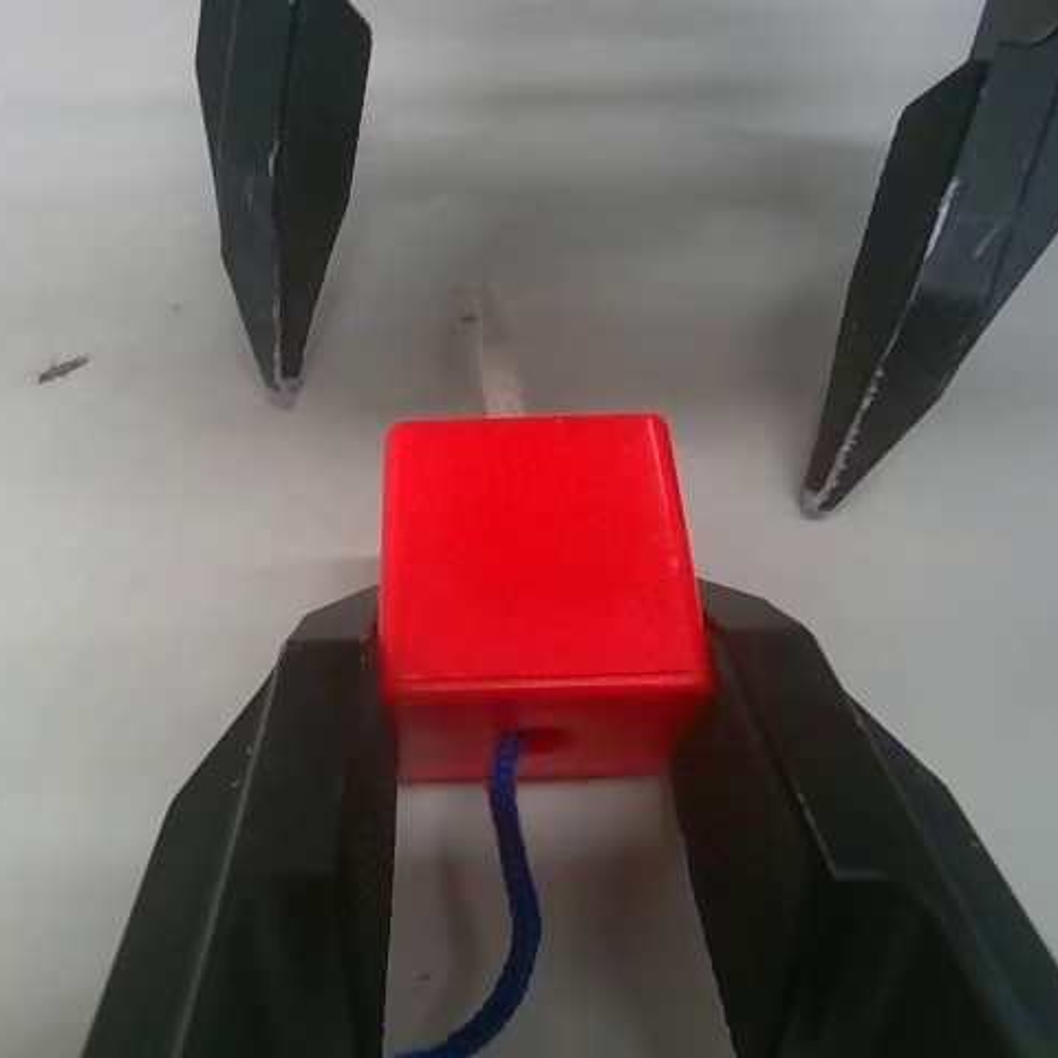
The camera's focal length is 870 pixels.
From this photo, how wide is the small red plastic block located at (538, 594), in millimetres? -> Approximately 29 millimetres.
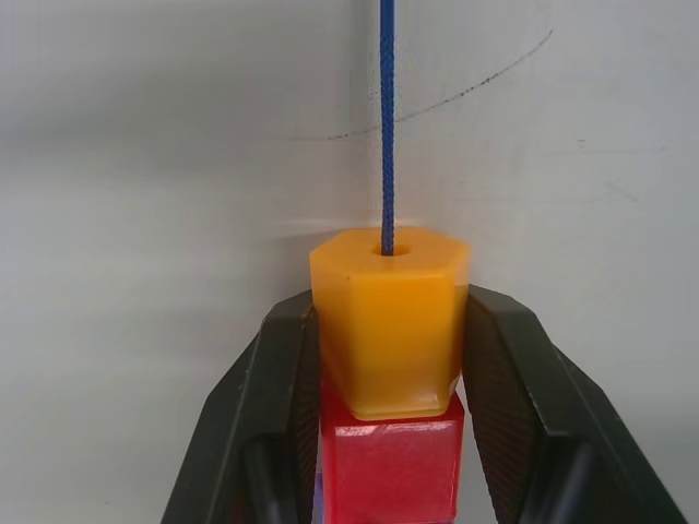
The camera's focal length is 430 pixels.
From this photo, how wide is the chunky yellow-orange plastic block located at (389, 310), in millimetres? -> Approximately 28 millimetres.
